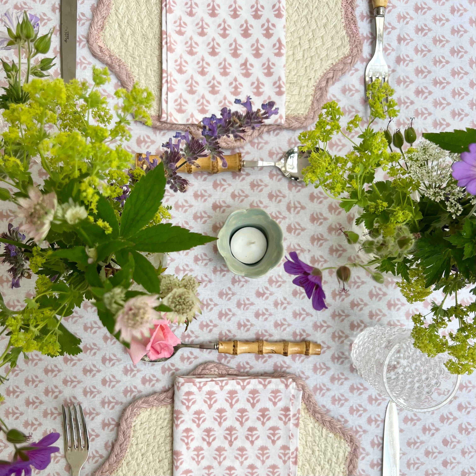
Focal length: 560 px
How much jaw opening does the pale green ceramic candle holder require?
Approx. 2.6 in

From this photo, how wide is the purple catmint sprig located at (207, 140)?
Approx. 1.5 in

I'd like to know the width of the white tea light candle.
Approx. 1.5 in

